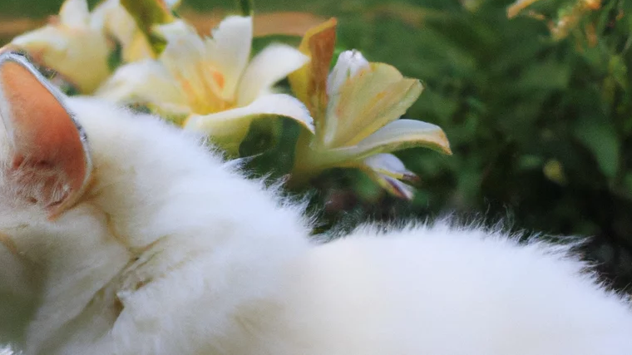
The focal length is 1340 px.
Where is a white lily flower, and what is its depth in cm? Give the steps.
Pixel: (212, 81)
Edge pixels: (112, 76), (303, 105)
Apparent size = √((303 - 112)² + (105 - 76)²) = 193 px
Real size ≈ 12.9 cm
Distance = focal length · real size / apparent size = 1340 · 12.9 / 193 = 89.6 cm
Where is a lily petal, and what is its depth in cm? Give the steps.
Pixel: (243, 118)
Edge pixels: (186, 128), (304, 106)
Apparent size = √((304 - 186)² + (128 - 106)²) = 120 px
Real size ≈ 7.6 cm
Distance = focal length · real size / apparent size = 1340 · 7.6 / 120 = 84.9 cm
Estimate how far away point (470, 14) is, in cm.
113.5
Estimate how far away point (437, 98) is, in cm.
113.8
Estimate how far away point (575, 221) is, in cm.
113.9
